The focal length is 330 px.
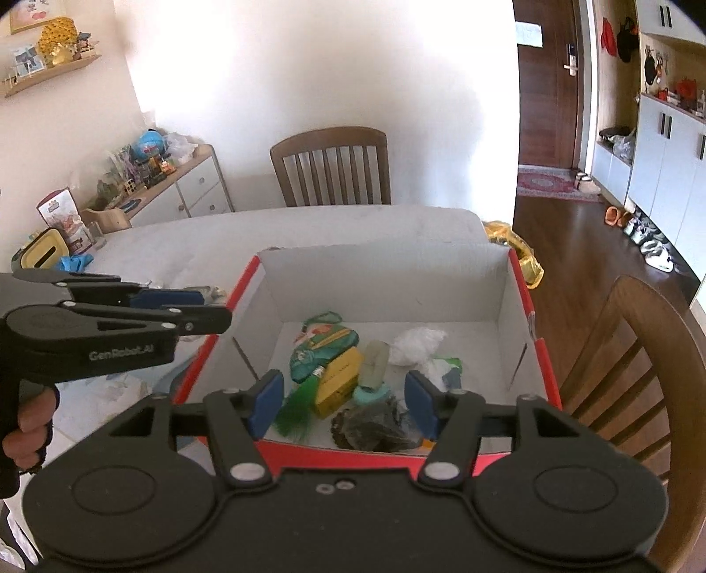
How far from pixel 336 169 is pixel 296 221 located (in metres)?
0.68

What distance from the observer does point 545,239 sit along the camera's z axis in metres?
1.68

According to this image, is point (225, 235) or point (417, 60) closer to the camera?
point (225, 235)

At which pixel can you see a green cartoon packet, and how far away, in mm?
(324, 348), 319 mm

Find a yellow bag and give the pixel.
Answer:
[516,247]

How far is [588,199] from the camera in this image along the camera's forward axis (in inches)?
76.66

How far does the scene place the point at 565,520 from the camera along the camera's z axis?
3.6cm

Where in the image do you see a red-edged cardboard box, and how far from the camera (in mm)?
(388, 282), 346 mm

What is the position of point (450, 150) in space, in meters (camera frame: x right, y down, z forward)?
(0.393, -0.575, 1.109)

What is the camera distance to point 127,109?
1.03 metres

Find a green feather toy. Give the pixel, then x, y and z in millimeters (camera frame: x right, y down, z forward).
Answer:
(298, 408), at (-44, 97, 285)

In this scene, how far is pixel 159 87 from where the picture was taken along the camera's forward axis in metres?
1.04

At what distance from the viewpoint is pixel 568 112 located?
1.94 metres

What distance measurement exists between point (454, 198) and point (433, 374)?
1150mm

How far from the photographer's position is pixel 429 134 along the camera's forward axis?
108.5cm

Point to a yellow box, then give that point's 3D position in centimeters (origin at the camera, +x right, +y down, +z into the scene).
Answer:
[338,381], at (-0.8, 7.4, 29.7)

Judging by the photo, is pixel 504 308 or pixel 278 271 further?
pixel 278 271

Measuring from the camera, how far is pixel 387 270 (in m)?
0.34

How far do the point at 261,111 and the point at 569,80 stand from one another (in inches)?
97.56

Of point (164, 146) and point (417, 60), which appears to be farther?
point (164, 146)

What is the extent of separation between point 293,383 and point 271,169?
3.862ft

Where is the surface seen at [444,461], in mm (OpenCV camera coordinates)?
(20, 33, 60)

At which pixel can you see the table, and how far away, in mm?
[353, 226], 567 mm
